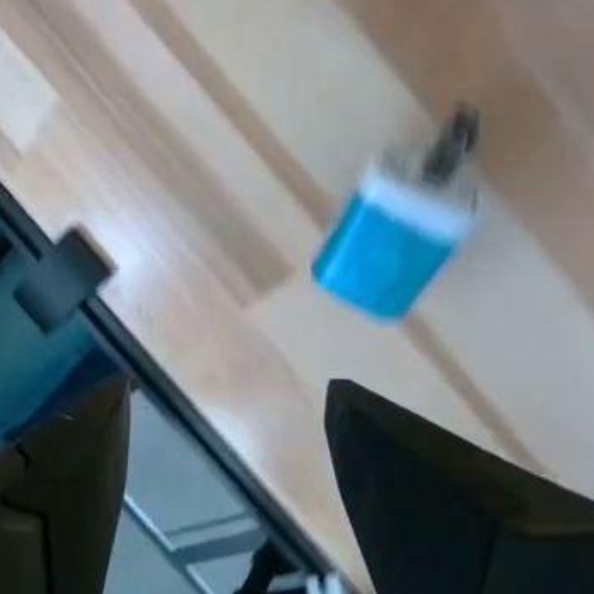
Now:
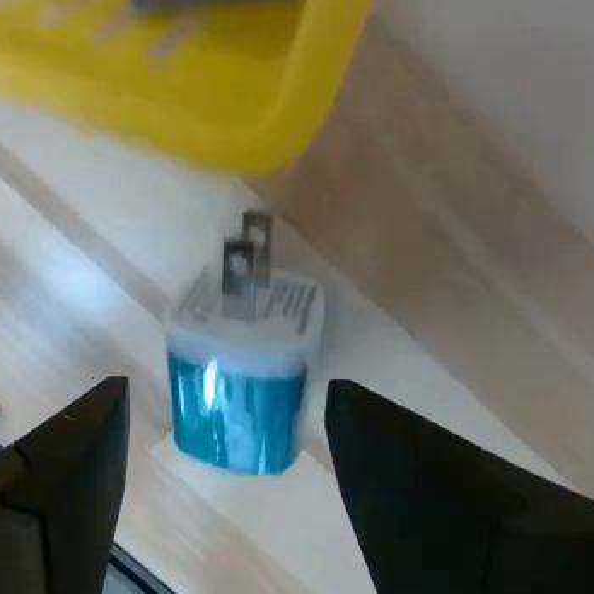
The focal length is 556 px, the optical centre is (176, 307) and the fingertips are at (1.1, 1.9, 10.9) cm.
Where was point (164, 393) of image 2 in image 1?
[293, 249]
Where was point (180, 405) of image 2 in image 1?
[342, 240]
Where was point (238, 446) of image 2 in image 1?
[372, 285]
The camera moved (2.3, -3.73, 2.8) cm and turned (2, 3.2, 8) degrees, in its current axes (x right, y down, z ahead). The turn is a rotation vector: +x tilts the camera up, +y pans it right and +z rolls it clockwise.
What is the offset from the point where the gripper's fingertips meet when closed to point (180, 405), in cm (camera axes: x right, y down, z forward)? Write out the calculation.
Match in image 1: (342, 240)
Lens distortion: small
Corrected for the turn = (342, 240) rotated by (-2, -3.2, -8) degrees = (299, 241)
Shift in y = 241 - 405 = -164 px
Pixels from centre = 241 - 307 = -66 px
Depth = (focal length * move down - pixels from centre * move ahead) / shift = (556 * (-3.73) - (-66) * 2.8) / (-164) = (-2073.88 - (-184.8)) / (-164) = -1889.08 / (-164) = 11.5 cm
Right of the camera = (x - centre x) * depth / focal length = (180 - 176) * 11.5 / 556 = 0.1 cm
Down from the camera = (y - centre y) * depth / focal length = (405 - 307) * 11.5 / 556 = 2.0 cm
Offset = (right, down, depth) - fingertips = (0.1, 2.0, 11.5) - (1.1, 1.9, 10.9) = (-1.0, 0.1, 0.6) cm
Is that point where the fingertips would close? yes
